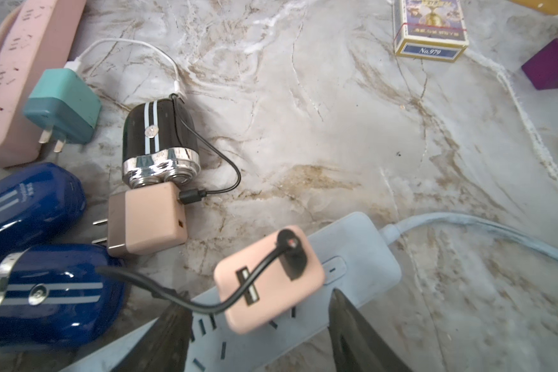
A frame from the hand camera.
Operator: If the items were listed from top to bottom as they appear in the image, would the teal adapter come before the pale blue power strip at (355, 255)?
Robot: yes
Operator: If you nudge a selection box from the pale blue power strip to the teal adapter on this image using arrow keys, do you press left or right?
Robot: left
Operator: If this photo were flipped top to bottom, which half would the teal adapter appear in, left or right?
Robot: left
